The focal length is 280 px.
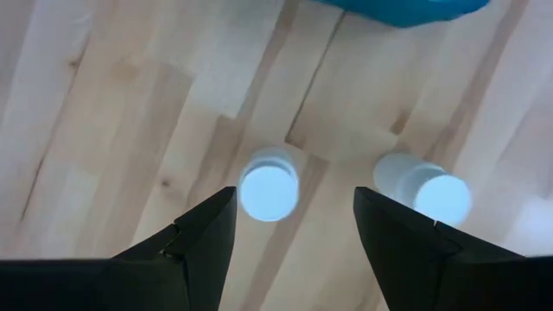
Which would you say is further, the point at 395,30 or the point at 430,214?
the point at 395,30

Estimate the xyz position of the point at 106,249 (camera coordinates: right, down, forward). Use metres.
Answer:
(-0.152, 0.086, 0.252)

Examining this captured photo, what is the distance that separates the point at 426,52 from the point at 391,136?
72 mm

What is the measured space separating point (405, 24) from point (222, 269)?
21.5 cm

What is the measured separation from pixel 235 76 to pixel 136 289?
0.21m

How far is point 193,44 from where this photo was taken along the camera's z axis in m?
0.22

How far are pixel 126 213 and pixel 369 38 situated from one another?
0.831 ft

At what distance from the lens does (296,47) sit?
0.23 meters

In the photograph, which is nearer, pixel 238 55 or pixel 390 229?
pixel 390 229

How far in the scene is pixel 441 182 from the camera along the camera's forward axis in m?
0.17

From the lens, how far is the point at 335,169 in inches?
9.49

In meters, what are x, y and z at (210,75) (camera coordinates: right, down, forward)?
(-0.052, -0.063, 0.228)

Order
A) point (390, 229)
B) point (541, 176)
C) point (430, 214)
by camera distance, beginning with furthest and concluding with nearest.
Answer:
point (541, 176) > point (430, 214) > point (390, 229)

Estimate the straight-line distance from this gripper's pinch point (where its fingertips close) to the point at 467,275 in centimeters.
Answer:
6.1

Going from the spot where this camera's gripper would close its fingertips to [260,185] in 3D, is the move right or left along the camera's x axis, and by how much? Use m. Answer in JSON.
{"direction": "left", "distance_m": 0.019}

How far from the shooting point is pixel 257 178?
0.17 meters

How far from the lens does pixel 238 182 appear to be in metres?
0.24

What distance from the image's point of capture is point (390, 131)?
23.6 centimetres

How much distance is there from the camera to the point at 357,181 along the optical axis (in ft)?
0.80

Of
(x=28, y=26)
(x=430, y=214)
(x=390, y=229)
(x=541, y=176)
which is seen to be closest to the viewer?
(x=390, y=229)

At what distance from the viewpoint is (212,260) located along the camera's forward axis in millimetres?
73

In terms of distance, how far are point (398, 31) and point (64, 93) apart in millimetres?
277

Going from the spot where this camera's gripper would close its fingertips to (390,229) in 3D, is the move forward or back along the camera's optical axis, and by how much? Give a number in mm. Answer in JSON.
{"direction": "back", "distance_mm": 27}

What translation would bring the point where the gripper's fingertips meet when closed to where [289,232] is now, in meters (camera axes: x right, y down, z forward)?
(0.002, 0.052, 0.141)

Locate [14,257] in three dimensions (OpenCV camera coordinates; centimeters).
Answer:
(-23.6, 9.4, 25.3)

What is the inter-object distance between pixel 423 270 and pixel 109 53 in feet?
0.84
